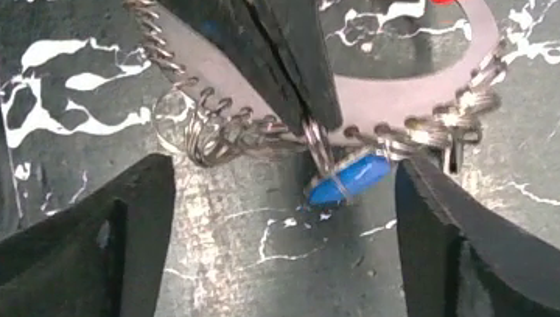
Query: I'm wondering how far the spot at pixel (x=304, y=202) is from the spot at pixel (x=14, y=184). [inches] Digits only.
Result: 4.5
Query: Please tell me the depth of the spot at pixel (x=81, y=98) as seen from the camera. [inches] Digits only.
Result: 10.5
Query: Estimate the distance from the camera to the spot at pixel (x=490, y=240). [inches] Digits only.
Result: 3.6
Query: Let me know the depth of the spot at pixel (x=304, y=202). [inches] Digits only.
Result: 10.3
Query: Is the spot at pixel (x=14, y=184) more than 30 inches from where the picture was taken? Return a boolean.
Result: False
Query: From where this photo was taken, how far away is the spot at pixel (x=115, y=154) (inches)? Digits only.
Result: 10.5
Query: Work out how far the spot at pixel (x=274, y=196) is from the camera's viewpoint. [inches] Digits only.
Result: 10.3
